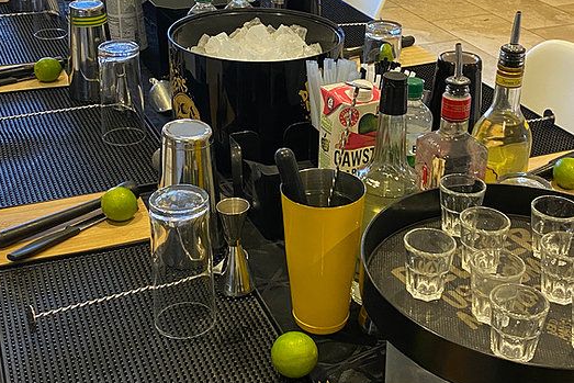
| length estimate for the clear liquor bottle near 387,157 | 0.27 m |
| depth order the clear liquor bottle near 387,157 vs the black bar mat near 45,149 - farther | the black bar mat |
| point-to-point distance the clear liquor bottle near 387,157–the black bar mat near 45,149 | 0.61 m |
